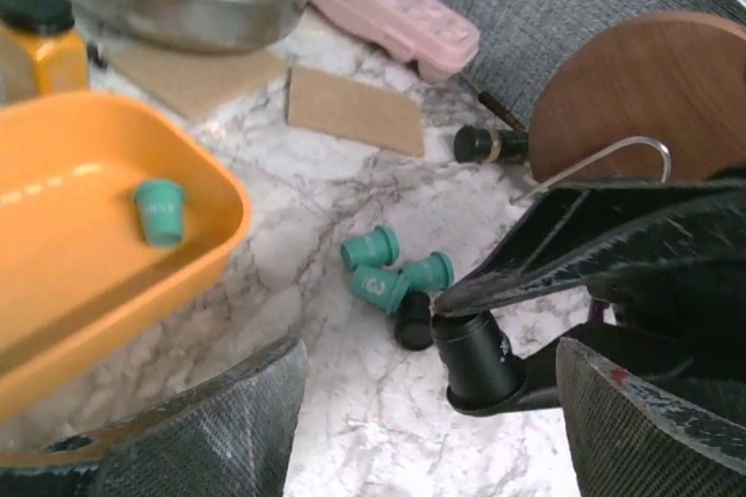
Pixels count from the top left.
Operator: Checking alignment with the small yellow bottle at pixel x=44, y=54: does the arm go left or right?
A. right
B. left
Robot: B
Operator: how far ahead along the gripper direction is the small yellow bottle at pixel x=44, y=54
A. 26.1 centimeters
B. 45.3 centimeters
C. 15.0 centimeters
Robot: A
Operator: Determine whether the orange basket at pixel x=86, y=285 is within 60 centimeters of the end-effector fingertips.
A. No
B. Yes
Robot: B
